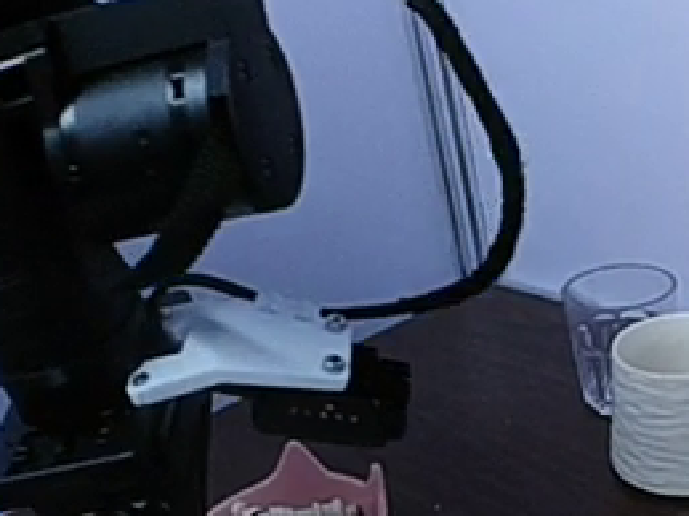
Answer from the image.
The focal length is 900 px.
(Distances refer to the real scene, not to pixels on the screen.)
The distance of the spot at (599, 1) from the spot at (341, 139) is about 290mm.
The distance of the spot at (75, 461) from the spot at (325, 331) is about 97mm.
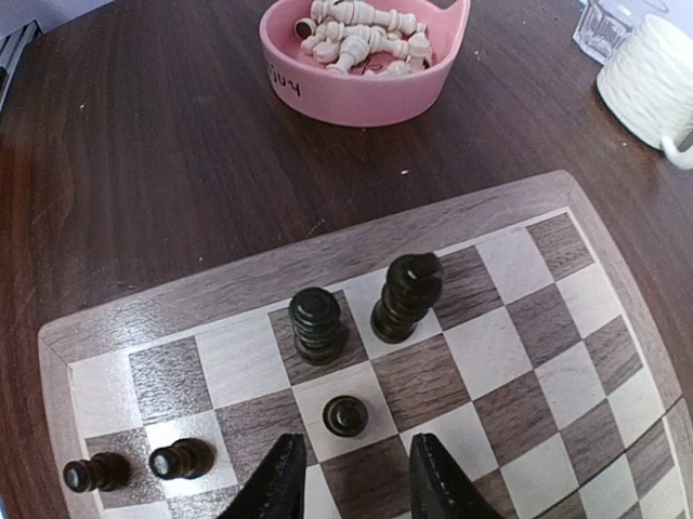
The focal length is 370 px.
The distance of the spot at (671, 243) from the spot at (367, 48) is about 255mm.
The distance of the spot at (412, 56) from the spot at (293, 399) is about 196mm.
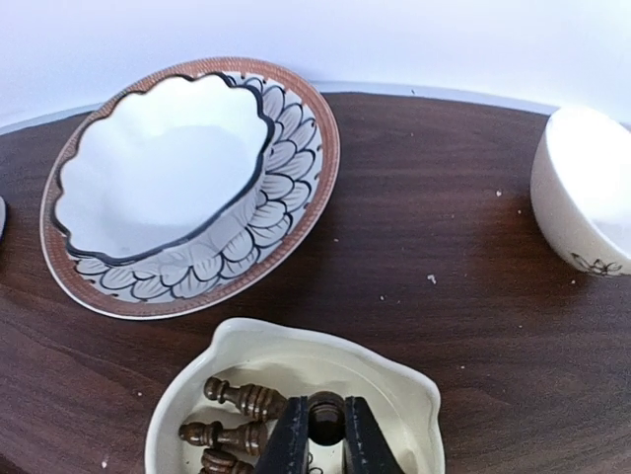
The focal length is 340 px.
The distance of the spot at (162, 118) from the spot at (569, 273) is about 303mm.
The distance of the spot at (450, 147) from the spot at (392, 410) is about 187mm.
